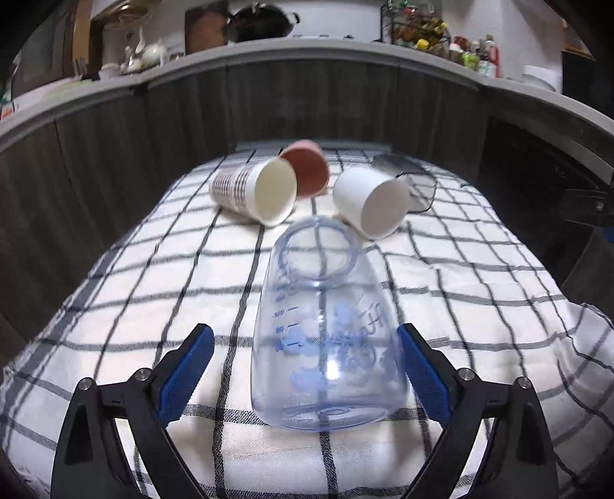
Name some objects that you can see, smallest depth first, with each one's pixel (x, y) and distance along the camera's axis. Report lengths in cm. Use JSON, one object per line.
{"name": "white cup", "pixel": [375, 203], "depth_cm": 21.1}
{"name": "white cup", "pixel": [265, 192], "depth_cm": 23.5}
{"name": "pink cup", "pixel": [309, 164], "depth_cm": 28.1}

